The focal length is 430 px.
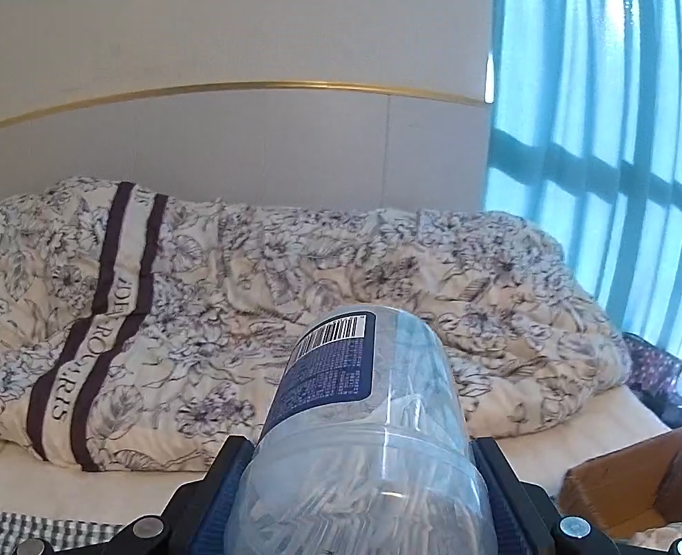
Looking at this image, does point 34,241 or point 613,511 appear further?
point 34,241

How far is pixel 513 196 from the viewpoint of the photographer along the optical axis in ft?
4.590

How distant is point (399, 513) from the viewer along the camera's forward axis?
2.85 inches

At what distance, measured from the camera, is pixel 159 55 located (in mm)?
1062

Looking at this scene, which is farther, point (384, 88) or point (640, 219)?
point (640, 219)

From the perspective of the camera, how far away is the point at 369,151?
4.013 ft

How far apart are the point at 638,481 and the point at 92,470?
726 millimetres

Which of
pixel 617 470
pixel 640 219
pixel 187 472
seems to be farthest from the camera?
pixel 640 219

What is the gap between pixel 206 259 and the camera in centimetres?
90.6

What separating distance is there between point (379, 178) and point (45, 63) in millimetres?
1171

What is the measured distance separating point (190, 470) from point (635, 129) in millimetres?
1855

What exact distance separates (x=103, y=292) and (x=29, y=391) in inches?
10.29

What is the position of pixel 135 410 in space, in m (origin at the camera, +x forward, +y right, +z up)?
(0.538, -0.296, -0.180)

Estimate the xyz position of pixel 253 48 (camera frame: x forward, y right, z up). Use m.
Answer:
(1.096, -0.256, 0.673)

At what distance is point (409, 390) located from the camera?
0.105 meters

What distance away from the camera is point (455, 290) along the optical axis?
762 millimetres

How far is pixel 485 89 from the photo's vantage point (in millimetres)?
1205
